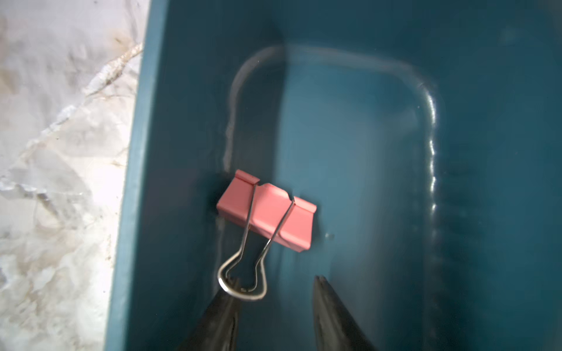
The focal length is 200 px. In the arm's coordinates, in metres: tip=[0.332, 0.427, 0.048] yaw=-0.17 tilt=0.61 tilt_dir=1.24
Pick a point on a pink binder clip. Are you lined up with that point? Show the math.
Pink binder clip: pixel (260, 207)
Spot straight below the gripper: (273, 270)
Error right in the image ≈ -0.009 m
Error up in the image ≈ 0.035 m
Image right, in the arm's axes = (cos(yaw), sin(yaw)) = (cos(-0.17), sin(-0.17)) = (0.986, -0.169)
Image up, in the arm's axes = (-sin(yaw), cos(yaw)) = (0.169, 0.986)
Move = error right × image right + error up × image up = -0.009 × (0.986, -0.169) + 0.035 × (0.169, 0.986) = (-0.003, 0.036) m
Target = tip + move = (0.332, 0.427) + (-0.003, 0.036) = (0.329, 0.463) m
Distance to move = √((-0.003)² + 0.036²) = 0.036 m
Lined up (within 0.02 m)? 0.036 ≥ 0.02, so no
